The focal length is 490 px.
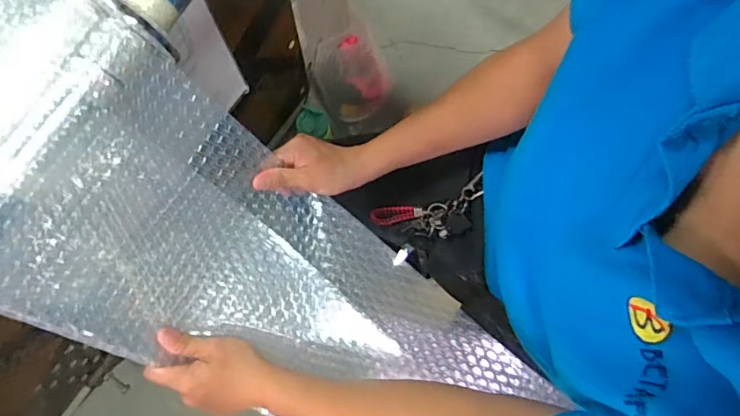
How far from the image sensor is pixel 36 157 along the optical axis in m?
0.35

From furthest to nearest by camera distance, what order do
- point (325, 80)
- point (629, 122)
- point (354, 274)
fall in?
point (325, 80) > point (354, 274) > point (629, 122)

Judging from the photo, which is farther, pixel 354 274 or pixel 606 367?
pixel 354 274

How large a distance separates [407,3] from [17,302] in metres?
1.19

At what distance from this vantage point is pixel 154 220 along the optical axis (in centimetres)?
42.3

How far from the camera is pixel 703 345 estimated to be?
191mm

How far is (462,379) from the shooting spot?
0.49 m

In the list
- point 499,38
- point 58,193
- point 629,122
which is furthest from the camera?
point 499,38

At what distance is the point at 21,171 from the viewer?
34.9 cm

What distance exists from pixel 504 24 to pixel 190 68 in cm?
95.1

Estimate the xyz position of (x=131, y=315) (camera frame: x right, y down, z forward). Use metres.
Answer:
(-0.210, 0.095, 0.430)

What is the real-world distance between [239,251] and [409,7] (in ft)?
3.40

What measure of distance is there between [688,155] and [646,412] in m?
0.12

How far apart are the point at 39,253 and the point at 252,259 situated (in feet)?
0.56

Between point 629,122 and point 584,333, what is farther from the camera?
point 584,333

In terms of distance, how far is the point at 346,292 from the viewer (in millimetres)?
527

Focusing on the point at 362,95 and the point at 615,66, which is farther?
the point at 362,95

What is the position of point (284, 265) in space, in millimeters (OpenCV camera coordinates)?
(-83, 56, 473)

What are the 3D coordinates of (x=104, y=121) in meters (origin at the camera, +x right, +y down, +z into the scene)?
(-0.202, -0.066, 0.372)

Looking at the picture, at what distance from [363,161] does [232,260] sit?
0.16 meters

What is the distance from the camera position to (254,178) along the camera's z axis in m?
0.48

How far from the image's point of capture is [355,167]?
0.50 metres

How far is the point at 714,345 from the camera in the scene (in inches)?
7.43
